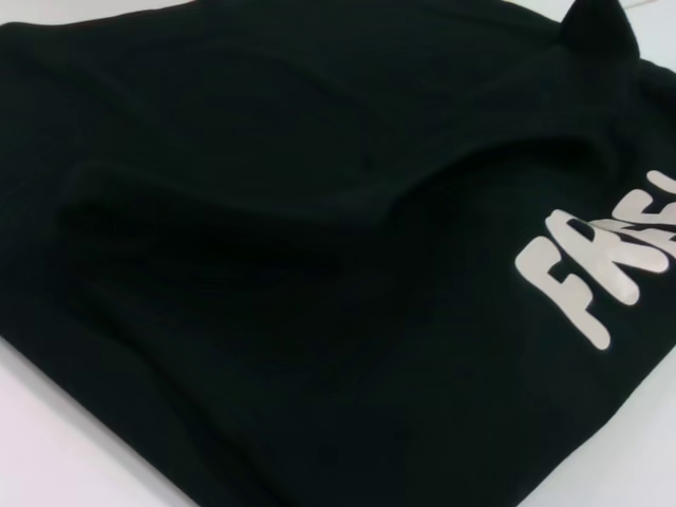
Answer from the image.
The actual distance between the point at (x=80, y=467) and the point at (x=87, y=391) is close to 1.2 inches.
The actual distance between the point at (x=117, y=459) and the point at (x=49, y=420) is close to 1.2 inches.
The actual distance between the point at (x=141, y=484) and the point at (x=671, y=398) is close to 7.9 inches.
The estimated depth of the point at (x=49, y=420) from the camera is 8.8 inches.
